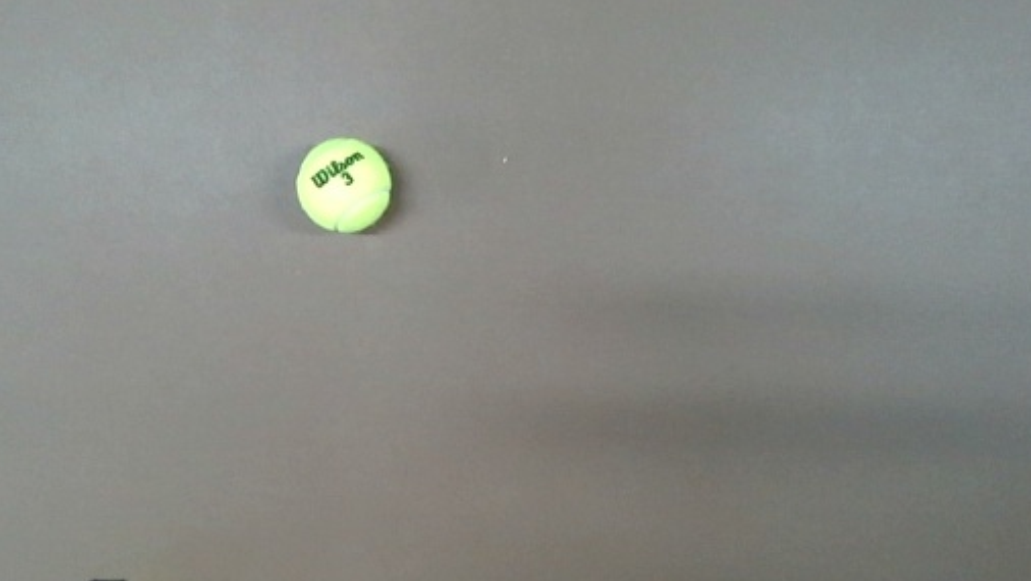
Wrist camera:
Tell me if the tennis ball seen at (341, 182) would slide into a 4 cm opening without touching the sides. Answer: no
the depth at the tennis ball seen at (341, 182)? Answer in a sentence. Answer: In this image, the depth of the tennis ball seen at (341, 182) is roughly 55.6 cm.
